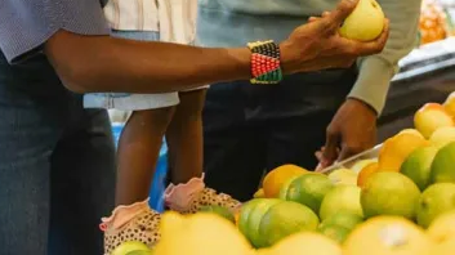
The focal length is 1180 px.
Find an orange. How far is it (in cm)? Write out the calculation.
Position in the image: (398, 151)
Edges: (379, 164), (419, 137)
Apparent size = sqrt((419 - 379)^2 + (164 - 137)^2) = 48 px
Actual size: about 7.3 cm
Depth = focal length * actual size / apparent size = 1180 * 7.3 / 48 = 179.5 cm
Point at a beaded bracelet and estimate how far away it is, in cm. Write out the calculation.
Position in the image: (266, 63)
Edges: (262, 41), (268, 84)
Apparent size = sqrt((268 - 262)^2 + (84 - 41)^2) = 43 px
Actual size: about 5.9 cm
Depth = focal length * actual size / apparent size = 1180 * 5.9 / 43 = 161.9 cm
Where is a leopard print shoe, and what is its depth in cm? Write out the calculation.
Position in the image: (196, 197)
Edges: (165, 195), (240, 202)
Apparent size = sqrt((240 - 165)^2 + (202 - 195)^2) = 75 px
Actual size: about 11.8 cm
Depth = focal length * actual size / apparent size = 1180 * 11.8 / 75 = 185.7 cm
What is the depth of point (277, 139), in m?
2.238
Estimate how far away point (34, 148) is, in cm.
171.3
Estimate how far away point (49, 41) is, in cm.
155.4
